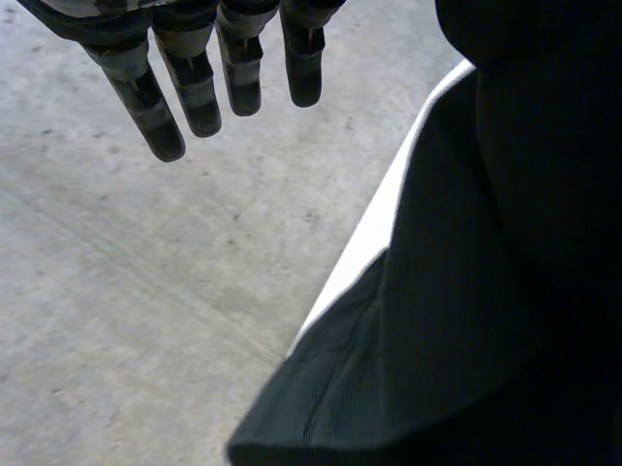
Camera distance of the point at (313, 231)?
approx. 60.4 centimeters

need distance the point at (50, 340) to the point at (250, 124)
approx. 40.1 centimeters

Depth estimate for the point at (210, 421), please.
approx. 46.8 centimeters

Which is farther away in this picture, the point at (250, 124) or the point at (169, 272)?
the point at (250, 124)

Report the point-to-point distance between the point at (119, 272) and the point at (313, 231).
approx. 28.0 centimeters

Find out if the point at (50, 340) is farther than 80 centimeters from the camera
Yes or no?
no

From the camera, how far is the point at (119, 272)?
approx. 47.5 centimeters

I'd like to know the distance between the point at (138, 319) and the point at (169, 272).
approx. 7.0 centimeters

